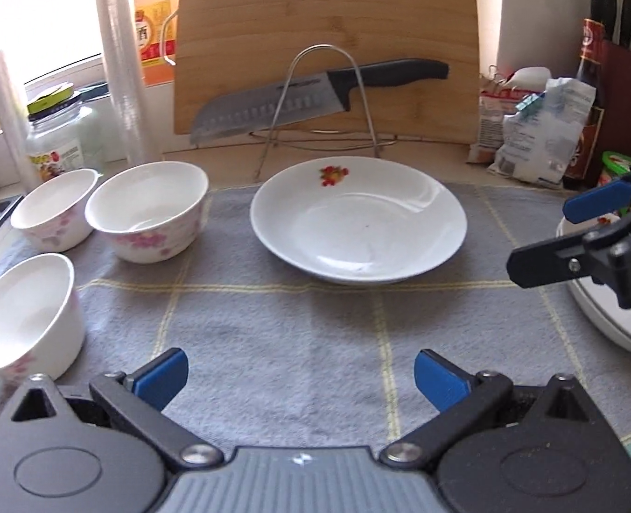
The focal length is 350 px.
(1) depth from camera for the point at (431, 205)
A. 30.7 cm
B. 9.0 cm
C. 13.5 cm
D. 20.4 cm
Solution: A
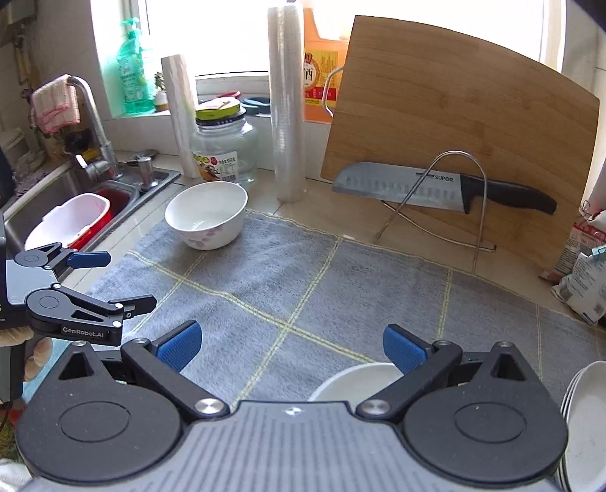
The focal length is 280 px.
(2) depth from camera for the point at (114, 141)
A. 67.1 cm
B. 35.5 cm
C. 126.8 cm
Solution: A
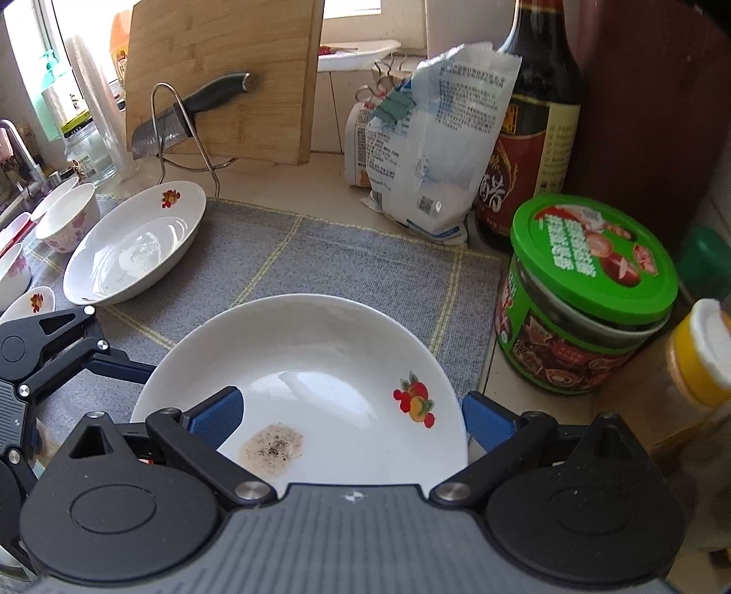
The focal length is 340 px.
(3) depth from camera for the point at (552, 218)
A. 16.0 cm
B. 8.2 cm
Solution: A
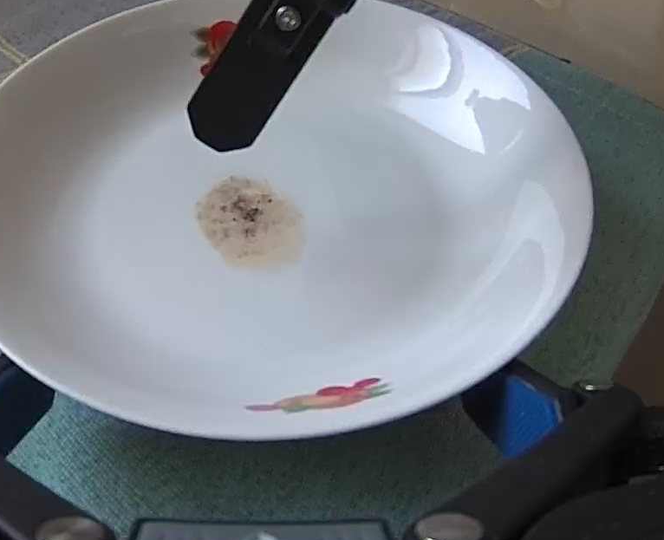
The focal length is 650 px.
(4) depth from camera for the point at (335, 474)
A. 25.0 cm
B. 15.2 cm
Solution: B
